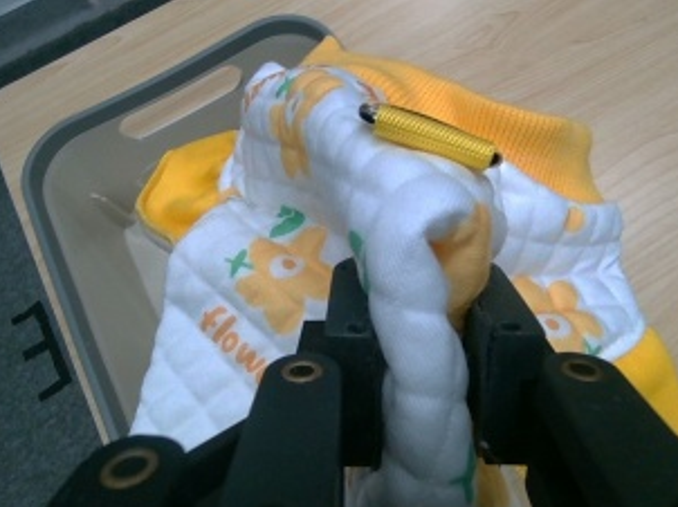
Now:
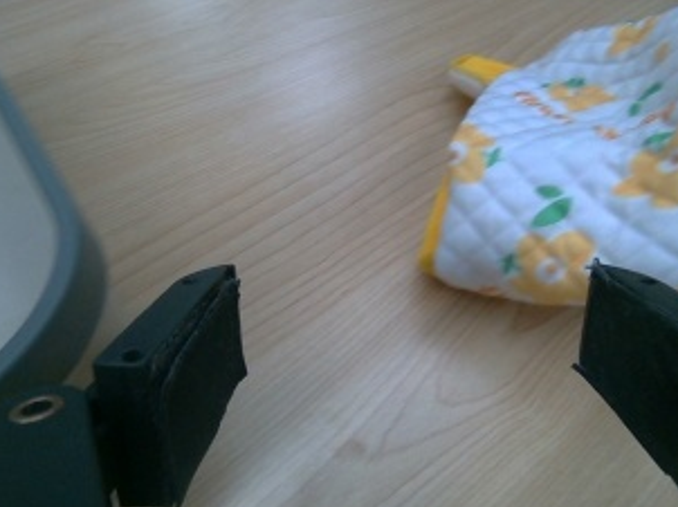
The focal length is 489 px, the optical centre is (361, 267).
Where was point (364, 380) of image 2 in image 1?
hidden
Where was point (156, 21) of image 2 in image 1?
[434, 42]
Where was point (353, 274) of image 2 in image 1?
hidden
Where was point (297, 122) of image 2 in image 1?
hidden
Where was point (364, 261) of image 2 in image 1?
hidden
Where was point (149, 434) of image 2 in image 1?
on the gripper
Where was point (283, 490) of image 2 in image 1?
hidden
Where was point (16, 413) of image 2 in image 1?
on the gripper
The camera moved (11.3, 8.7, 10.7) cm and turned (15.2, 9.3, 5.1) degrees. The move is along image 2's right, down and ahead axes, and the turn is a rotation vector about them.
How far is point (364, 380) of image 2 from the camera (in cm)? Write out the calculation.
Match in image 1: hidden, so can't triangulate
Depth ≈ 17.9 cm
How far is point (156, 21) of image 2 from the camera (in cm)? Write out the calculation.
Match in image 1: (434, 42)
Lens distortion: small
Corrected for the turn = (434, 42) rotated by (-15.2, -9.3, -5.1) degrees = (338, 185)
Parallax in x = 338 - 156 = 182 px
Pixels from centre = 338 - 361 = -23 px
Depth = (focal length × move right - pixels from centre × move ahead) / parallax = (489 × 11.3 - (-23) × 10.7) / 182 = (5525.7 - (-246.1)) / 182 = 5771.8 / 182 = 31.7 cm
